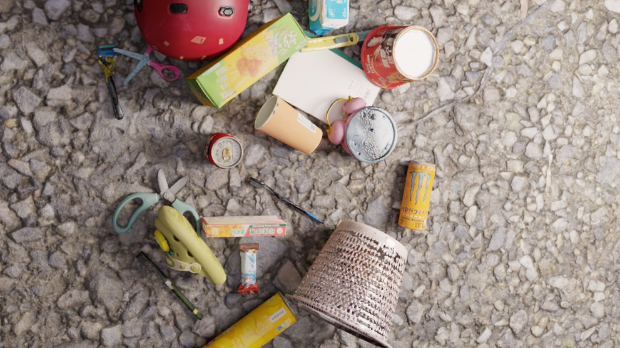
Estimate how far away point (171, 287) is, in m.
1.120
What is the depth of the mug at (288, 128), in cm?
115.0
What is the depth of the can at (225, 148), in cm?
110.1
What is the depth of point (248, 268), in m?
1.148
